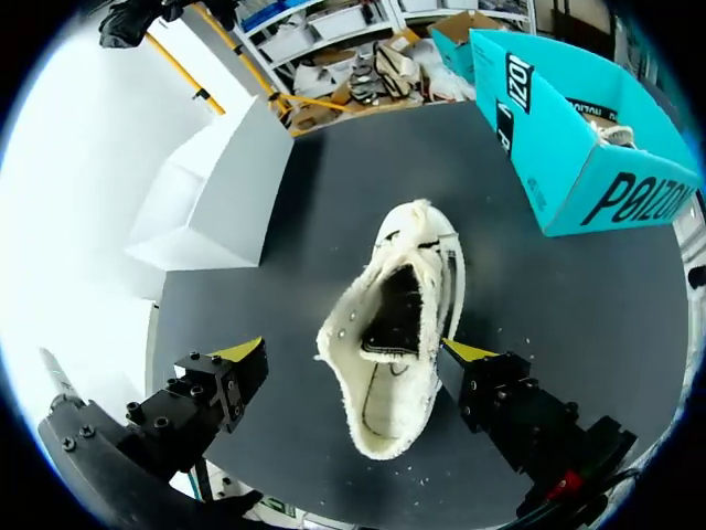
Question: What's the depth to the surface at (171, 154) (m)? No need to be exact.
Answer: The estimated depth of the surface at (171, 154) from the camera is 1.07 meters.

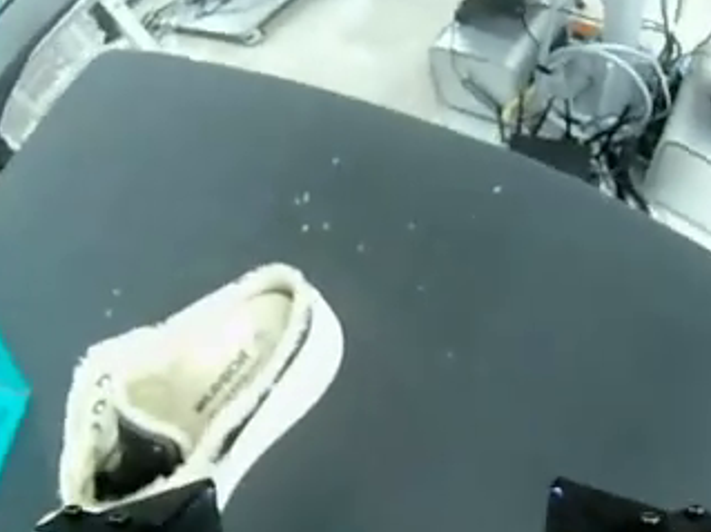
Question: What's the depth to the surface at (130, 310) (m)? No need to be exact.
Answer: The estimated depth of the surface at (130, 310) from the camera is 0.36 meters.

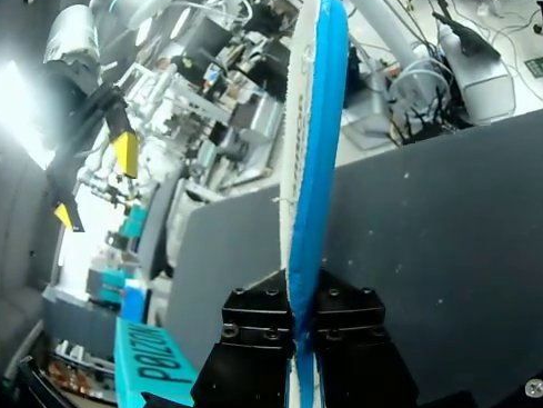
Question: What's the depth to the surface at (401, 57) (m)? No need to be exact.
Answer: The estimated depth of the surface at (401, 57) from the camera is 0.67 meters.

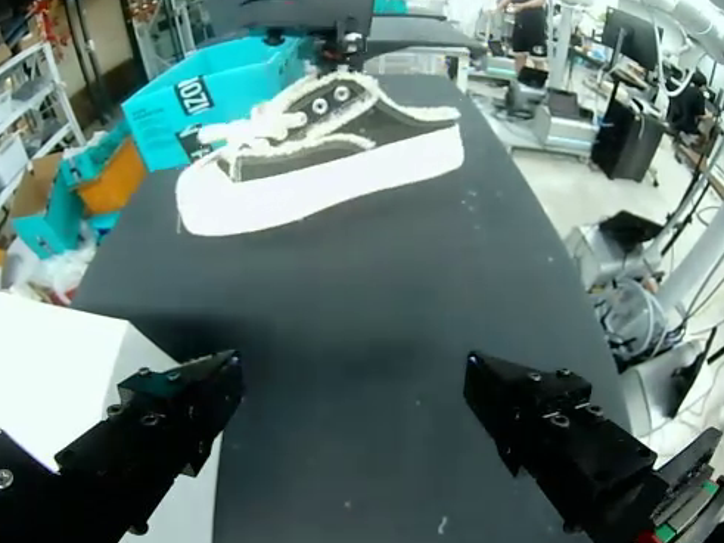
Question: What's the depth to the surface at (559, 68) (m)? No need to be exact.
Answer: The estimated depth of the surface at (559, 68) from the camera is 1.49 meters.

